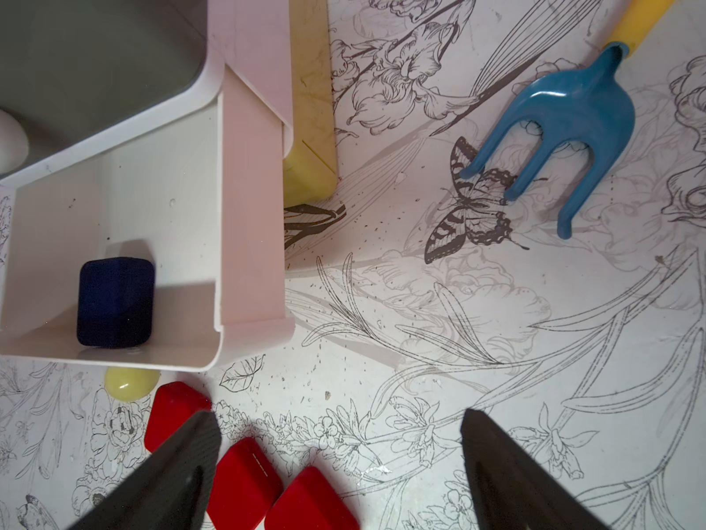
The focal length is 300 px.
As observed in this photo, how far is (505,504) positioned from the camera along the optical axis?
7.8cm

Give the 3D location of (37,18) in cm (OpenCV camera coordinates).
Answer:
(-10.4, -7.6, 9.1)

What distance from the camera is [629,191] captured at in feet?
0.624

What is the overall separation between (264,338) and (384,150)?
17.4 centimetres

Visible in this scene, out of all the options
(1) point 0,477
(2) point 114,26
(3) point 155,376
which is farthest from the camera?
(1) point 0,477

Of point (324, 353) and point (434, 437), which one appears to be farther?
point (324, 353)

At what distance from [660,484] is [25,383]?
2.200ft

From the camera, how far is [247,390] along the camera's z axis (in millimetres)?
269

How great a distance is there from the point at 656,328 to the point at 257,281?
0.225 m

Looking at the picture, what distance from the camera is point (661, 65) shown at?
19.1cm

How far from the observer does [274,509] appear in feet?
0.728

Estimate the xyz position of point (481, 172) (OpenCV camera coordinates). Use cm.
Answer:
(9.3, -6.3, 22.0)

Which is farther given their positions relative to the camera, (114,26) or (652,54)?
(652,54)

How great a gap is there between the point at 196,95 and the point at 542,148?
0.210 meters

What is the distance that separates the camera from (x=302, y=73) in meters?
0.213

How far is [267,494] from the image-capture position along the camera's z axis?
0.231m

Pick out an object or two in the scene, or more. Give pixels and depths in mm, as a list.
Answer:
- blue toy fork [564, 124]: 199 mm

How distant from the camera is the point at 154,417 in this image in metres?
0.273
